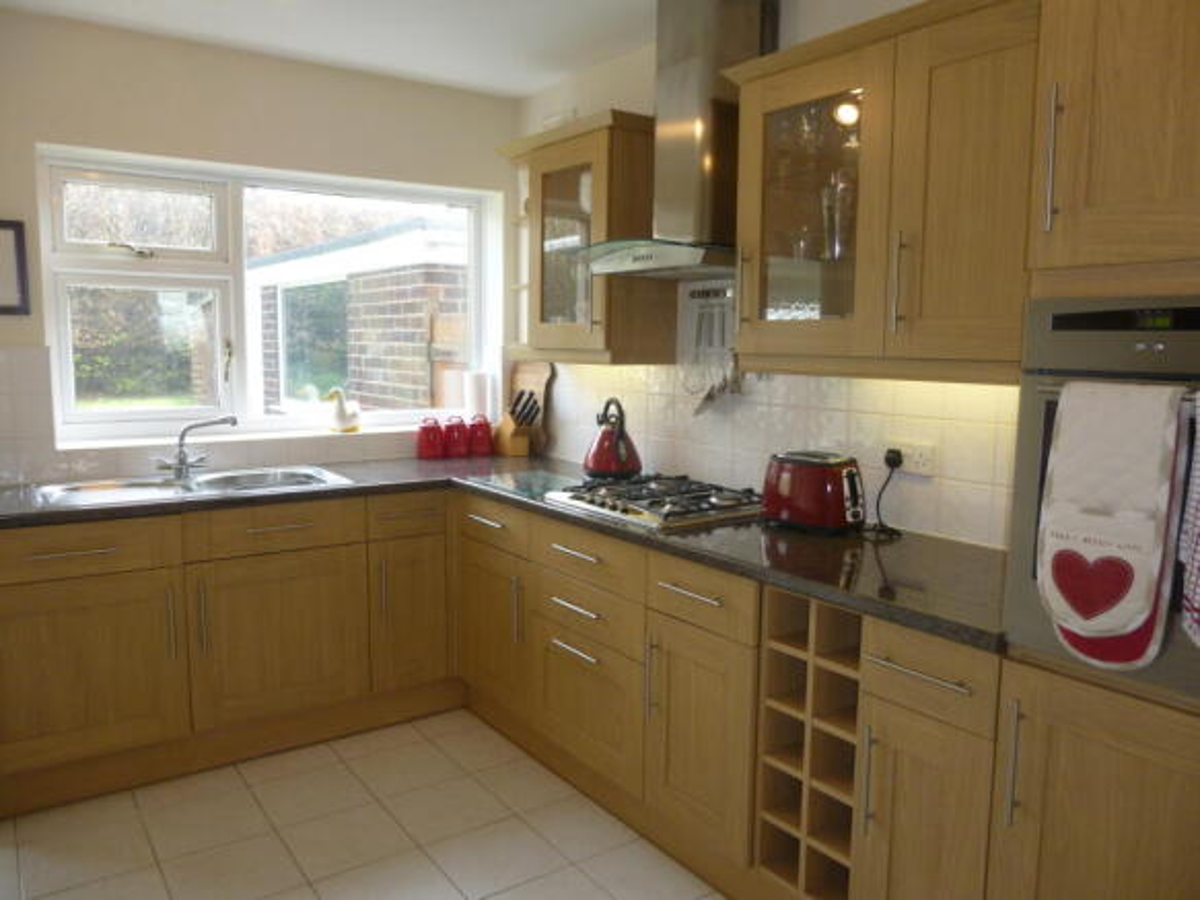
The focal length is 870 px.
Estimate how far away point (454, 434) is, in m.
3.756
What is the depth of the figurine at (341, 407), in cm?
361.6
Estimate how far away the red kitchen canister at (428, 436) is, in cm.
370.4
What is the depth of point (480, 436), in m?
3.788
